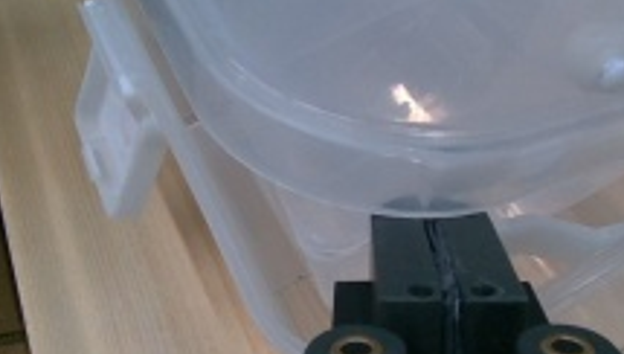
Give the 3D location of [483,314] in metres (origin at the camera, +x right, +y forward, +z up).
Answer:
(0.022, 0.076, -0.017)

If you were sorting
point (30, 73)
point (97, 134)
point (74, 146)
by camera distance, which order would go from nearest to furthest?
point (97, 134) < point (74, 146) < point (30, 73)

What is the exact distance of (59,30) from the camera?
420 millimetres

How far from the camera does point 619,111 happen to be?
113mm

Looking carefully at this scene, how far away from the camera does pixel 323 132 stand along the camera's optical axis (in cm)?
9.8

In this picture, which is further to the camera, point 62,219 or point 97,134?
point 62,219

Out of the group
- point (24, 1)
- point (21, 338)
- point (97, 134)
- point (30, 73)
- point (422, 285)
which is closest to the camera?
point (422, 285)

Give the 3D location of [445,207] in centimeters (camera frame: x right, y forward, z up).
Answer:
(2.3, 10.4, -0.5)

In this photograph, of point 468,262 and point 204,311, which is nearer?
point 468,262

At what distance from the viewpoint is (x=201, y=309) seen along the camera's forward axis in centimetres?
26.7

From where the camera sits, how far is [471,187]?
0.335 feet

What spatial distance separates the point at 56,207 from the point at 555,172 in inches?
10.69

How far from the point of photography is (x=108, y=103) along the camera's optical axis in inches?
10.29

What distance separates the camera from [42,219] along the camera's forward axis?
31.9cm

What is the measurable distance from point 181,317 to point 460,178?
194 mm

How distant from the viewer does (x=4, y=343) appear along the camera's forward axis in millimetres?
294

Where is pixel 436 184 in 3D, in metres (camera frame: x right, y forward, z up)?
(0.020, 0.100, -0.001)

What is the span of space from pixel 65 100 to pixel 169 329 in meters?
0.173

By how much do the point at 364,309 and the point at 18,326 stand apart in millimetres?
258

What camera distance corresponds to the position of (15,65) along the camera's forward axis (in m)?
0.404

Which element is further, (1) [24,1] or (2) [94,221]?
(1) [24,1]

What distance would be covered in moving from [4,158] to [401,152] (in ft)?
1.019
